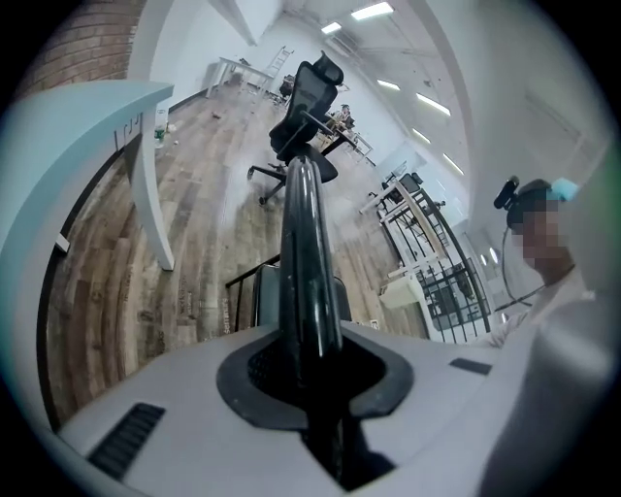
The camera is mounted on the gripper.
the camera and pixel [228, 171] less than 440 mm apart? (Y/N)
N
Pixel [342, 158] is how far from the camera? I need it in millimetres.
Roughly 3706 mm from the viewpoint.
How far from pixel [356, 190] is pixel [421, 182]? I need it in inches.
I'd say 66 in.
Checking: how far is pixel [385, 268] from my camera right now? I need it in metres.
I'd estimate 1.96 m.
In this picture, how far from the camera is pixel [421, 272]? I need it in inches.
It's roughly 89 in from the lens.
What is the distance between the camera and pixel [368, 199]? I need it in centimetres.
Close to 305 cm.
